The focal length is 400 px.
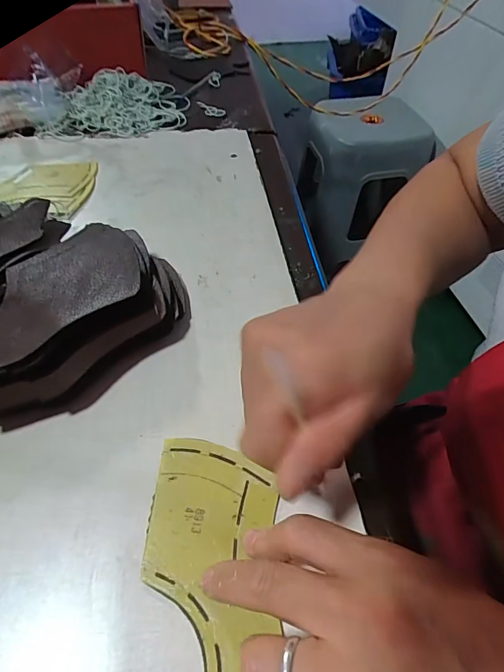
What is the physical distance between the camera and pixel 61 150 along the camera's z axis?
0.480m

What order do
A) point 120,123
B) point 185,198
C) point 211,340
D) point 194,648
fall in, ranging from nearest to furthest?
point 194,648 < point 211,340 < point 185,198 < point 120,123

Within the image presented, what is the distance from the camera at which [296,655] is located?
14.6 cm

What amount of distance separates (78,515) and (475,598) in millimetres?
197

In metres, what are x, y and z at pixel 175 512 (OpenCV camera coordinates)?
(-0.043, 0.099, 0.226)

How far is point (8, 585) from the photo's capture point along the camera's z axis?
8.06 inches

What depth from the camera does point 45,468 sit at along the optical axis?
24.1cm

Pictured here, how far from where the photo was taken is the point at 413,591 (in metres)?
0.154

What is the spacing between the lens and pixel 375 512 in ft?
0.780

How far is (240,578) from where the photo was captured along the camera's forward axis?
0.573 ft

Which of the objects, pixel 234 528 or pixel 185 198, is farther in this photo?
pixel 185 198

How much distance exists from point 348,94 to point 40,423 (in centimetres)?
140.4

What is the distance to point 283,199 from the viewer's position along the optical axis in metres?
0.428

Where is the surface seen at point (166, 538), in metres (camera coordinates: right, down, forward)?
(-0.046, 0.110, 0.217)

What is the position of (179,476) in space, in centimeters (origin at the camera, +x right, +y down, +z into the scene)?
(-4.3, 8.3, 23.7)

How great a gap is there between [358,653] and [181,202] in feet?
1.242

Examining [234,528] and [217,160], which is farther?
[217,160]

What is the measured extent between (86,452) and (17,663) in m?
0.101

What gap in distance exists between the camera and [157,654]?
189 millimetres

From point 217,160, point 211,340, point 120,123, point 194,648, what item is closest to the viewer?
point 194,648

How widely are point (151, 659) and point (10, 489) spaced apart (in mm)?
121

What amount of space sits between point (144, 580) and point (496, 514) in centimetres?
17.3
